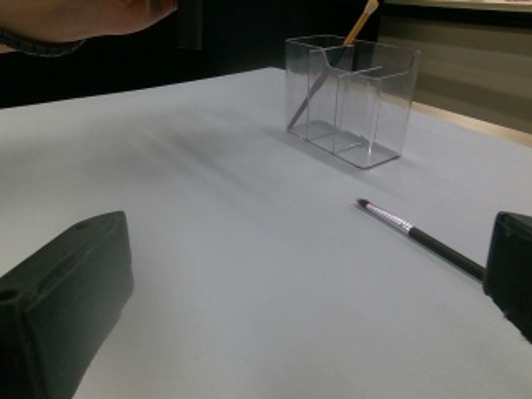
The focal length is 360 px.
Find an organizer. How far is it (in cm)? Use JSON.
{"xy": [351, 82], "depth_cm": 31.3}
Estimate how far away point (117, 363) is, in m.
0.175
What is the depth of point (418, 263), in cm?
23.1
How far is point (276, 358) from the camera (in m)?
0.175
